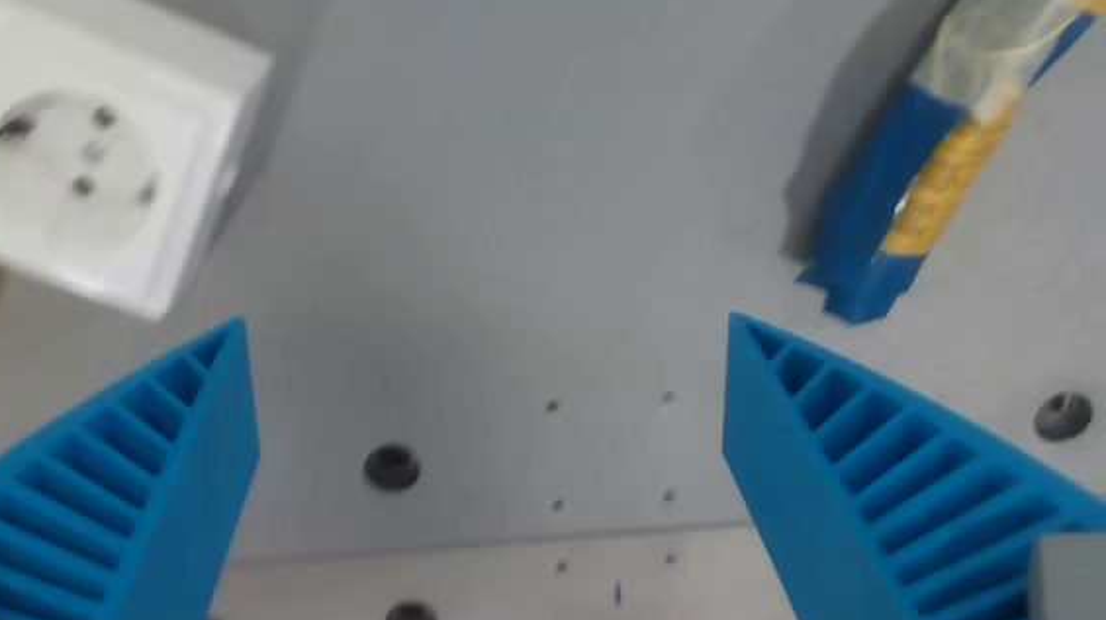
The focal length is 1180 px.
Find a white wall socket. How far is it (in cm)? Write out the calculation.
Pixel: (102, 118)
Opposite edges: (39, 276), (140, 1)
Size in pixels = sqrt((140 - 39)^2 + (276 - 1)^2) = 293 px
True size ≈ 7.6 cm
Depth = focal length * true size / size in pixels = 1180 * 7.6 / 293 = 30.6 cm
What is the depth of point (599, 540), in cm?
39.2
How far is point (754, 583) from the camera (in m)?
0.40
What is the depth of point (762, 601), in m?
0.40
